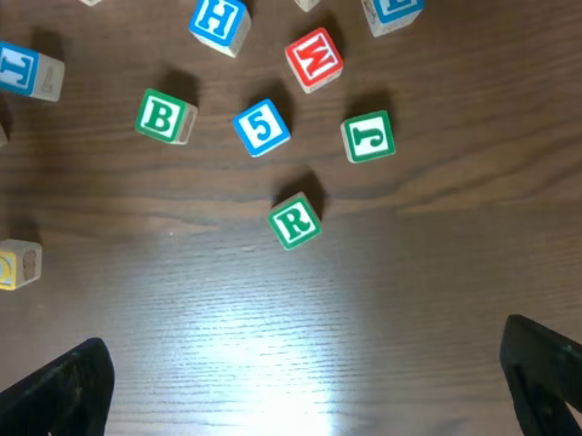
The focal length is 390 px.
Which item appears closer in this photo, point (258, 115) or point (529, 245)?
point (258, 115)

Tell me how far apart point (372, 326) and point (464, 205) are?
121 millimetres

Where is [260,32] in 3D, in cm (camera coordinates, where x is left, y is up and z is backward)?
(2.3, 13.7, -28.8)

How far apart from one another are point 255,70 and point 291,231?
123 mm

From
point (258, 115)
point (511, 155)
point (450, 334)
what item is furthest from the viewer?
point (450, 334)

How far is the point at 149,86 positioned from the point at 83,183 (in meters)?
0.094

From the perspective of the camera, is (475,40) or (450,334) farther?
(450,334)

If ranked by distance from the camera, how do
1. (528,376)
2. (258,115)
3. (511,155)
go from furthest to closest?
1. (511,155)
2. (258,115)
3. (528,376)

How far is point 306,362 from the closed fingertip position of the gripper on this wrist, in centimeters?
25.1

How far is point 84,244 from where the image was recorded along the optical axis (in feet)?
1.049

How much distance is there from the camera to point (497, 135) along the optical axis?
29.4 cm

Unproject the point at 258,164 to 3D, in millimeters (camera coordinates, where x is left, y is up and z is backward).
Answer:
(25, 42, -304)

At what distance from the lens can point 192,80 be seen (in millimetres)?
295

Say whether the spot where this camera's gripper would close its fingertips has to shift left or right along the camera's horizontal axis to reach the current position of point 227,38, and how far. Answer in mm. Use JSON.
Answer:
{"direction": "left", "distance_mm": 43}

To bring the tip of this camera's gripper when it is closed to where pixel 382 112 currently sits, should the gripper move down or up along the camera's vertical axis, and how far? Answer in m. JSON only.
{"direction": "up", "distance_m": 0.106}

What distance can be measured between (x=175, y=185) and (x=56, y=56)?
0.132 meters

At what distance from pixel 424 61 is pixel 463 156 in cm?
7.7

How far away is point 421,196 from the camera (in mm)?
304

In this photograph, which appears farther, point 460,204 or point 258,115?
point 460,204

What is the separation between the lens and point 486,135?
0.965ft

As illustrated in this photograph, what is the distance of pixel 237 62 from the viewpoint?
11.50 inches

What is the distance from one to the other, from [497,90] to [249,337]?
0.273 metres

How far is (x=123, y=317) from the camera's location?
0.329 meters

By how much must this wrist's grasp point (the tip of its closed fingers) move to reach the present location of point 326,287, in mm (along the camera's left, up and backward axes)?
(-29, -22, -223)

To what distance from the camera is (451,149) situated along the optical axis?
0.974ft

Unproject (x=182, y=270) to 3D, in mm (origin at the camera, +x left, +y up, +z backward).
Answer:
(88, -43, -320)

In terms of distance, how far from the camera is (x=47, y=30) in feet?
0.962
